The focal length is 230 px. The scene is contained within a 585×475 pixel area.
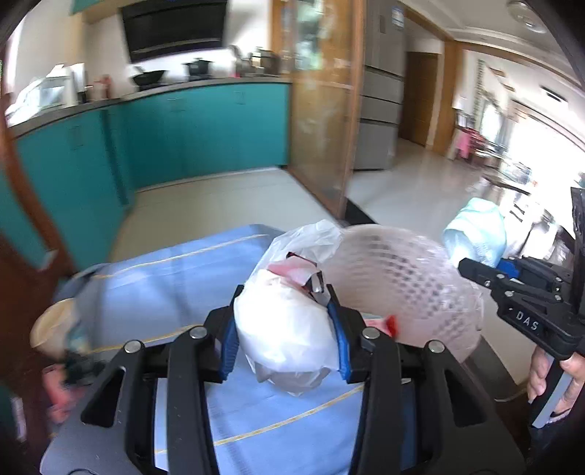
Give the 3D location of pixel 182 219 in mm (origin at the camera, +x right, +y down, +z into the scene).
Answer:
(-597, -91, 1242)

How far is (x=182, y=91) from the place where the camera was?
1.218 metres

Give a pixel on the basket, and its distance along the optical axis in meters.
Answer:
(402, 278), 0.405 meters

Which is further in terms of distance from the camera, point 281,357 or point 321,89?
point 321,89

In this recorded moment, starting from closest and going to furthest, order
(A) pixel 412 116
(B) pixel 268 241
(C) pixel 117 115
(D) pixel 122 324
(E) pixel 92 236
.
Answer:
(D) pixel 122 324, (B) pixel 268 241, (E) pixel 92 236, (C) pixel 117 115, (A) pixel 412 116

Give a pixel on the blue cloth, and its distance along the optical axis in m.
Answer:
(175, 278), 0.332 m

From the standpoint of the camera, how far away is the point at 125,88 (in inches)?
51.35

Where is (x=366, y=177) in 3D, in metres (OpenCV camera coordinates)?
(0.749, -0.515, 1.877)

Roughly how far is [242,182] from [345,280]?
55.25 inches

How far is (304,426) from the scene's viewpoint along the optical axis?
0.548 feet

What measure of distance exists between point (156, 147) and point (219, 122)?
0.502 m

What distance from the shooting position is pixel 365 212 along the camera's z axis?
1.365 metres

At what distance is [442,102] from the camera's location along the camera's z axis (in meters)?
2.795

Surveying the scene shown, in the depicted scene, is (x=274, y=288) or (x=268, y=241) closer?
(x=274, y=288)

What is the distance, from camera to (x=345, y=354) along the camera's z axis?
0.226 ft

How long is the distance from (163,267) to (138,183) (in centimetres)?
152.4

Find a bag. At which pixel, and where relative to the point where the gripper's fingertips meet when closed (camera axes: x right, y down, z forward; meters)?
(287, 325), offset (0.002, 0.000, -0.050)

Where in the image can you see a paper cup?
[51, 325]

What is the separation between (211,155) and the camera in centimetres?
159.1

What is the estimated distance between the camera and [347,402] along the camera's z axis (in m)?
0.185

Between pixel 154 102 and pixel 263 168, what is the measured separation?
1053 millimetres
